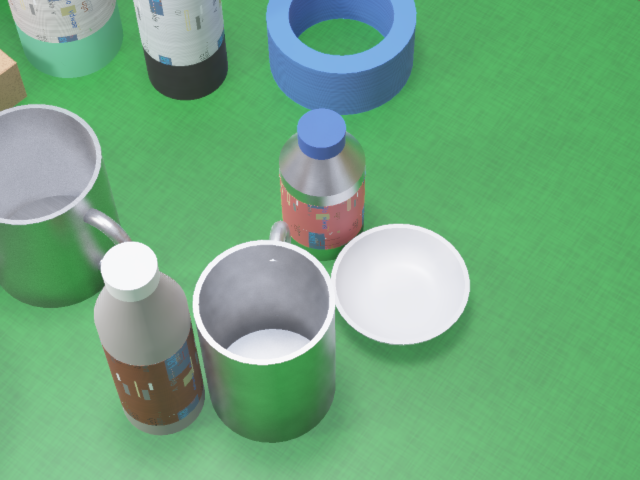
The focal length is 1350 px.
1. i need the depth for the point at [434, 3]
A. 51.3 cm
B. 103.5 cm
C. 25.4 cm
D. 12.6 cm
B
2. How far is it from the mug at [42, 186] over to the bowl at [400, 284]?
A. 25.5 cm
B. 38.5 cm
A
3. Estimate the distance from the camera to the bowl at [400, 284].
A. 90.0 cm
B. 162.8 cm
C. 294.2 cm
A
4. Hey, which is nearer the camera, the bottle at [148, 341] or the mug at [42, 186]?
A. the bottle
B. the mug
A
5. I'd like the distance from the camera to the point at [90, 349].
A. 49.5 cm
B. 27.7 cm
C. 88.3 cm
C
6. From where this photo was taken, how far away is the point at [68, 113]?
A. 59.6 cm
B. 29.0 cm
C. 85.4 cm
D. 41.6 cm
C
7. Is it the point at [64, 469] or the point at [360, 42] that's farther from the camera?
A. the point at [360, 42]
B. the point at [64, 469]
A
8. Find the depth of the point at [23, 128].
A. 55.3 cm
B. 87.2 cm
B
